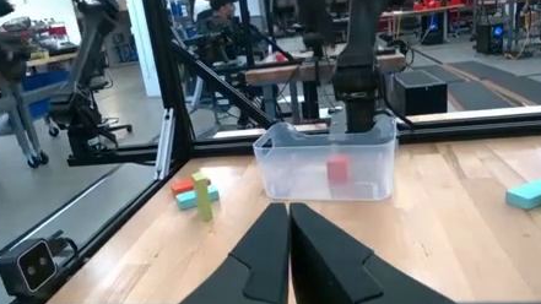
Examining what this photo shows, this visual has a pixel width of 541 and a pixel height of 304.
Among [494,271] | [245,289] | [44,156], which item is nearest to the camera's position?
[245,289]

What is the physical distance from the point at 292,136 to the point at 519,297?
41.3 cm

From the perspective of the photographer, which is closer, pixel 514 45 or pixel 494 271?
pixel 494 271

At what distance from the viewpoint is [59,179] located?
10.932ft

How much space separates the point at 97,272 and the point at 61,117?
483 mm

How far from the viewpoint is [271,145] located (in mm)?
648

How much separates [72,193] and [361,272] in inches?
132.11

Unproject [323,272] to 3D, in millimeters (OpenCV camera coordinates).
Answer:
(10, 22, 72)

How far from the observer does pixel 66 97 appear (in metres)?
0.806

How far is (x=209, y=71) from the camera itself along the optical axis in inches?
29.69

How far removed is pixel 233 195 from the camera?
0.612m

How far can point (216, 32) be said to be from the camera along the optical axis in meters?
2.186

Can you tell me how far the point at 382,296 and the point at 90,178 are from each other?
3571 millimetres

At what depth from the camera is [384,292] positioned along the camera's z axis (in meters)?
0.061

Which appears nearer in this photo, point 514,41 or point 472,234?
point 472,234

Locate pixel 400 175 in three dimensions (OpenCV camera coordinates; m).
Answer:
(0.195, 0.036, 0.602)

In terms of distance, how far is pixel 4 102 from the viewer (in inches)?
135.41

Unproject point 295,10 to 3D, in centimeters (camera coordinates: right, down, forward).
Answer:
(3.2, -18.7, 52.2)

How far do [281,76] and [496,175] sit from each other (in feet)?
5.013

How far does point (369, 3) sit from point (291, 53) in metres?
1.753

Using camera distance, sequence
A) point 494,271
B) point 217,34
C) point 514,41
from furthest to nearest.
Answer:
point 514,41, point 217,34, point 494,271

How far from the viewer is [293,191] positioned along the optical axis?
57.1 cm

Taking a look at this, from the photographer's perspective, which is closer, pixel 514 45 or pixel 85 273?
pixel 85 273
